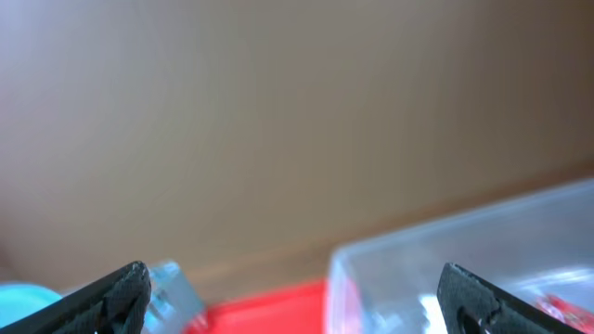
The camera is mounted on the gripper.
Q1. Which is at a greater distance from the camera, the spot at pixel x=193, y=40 or the spot at pixel x=147, y=274?
A1. the spot at pixel x=193, y=40

Q2. What's the camera depth reading for the spot at pixel x=311, y=190?
A2. 62.4 centimeters

Q3. Is the spot at pixel x=121, y=13 nearer to the camera than the spot at pixel x=89, y=194, or the other way round?
A3. the spot at pixel x=121, y=13

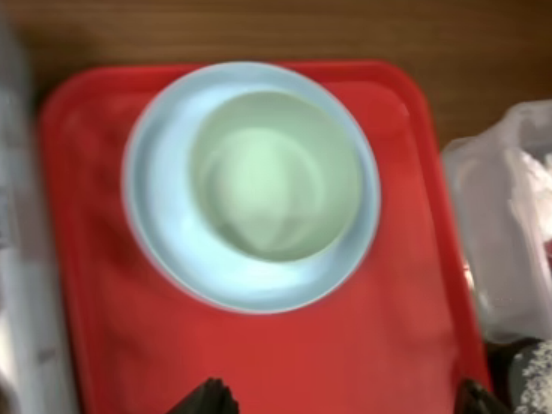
Q4. Which is at a greater distance from the camera, the spot at pixel x=512, y=248 or the spot at pixel x=470, y=72?
A4. the spot at pixel x=470, y=72

Q5. What's the camera depth reading for the spot at pixel x=486, y=12?
A5. 47.2 centimeters

Q6. Is the spot at pixel x=56, y=369 nearer to the camera than the spot at pixel x=323, y=111, or the other way round?
A6. the spot at pixel x=56, y=369

